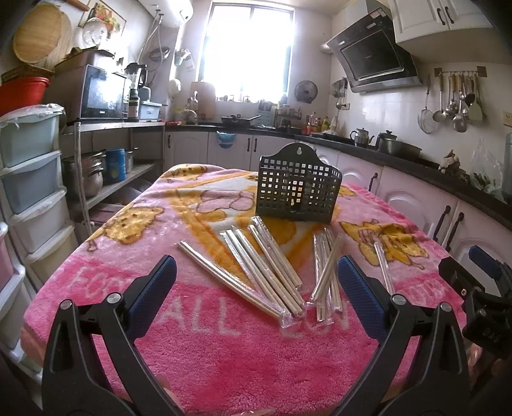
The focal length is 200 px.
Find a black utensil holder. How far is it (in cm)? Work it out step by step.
Location: (297, 189)
Edges: (257, 177), (340, 186)
Size in the image = sqrt((340 - 257)**2 + (186 - 177)**2) = 83 px
Physical size ~ 17.6 cm
Distance from the camera = focal length * physical size / size in the image = 200 * 17.6 / 83 = 42.4 cm
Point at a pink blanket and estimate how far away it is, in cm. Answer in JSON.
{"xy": [223, 367], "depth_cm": 12.7}
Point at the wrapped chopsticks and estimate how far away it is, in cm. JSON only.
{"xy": [265, 275], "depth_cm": 25.4}
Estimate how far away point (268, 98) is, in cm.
219.0
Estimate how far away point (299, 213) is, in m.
0.422
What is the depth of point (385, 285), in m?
0.234
